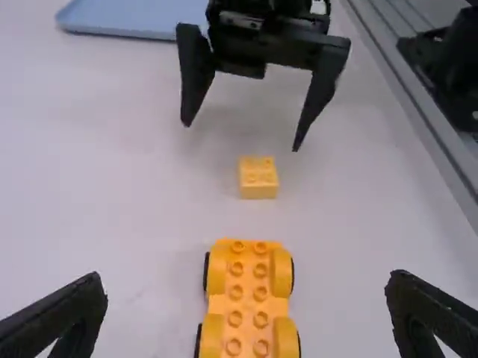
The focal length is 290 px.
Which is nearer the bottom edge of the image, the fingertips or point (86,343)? Point (86,343) is nearer the bottom of the image than the fingertips.
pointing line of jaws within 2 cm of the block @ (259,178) no
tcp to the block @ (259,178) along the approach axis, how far Roughly 16.1 cm ahead of the tips.
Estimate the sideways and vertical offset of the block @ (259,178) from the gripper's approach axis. Move the gripper 1.2 cm right and 3.8 cm down.
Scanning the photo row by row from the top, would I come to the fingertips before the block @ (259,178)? No.
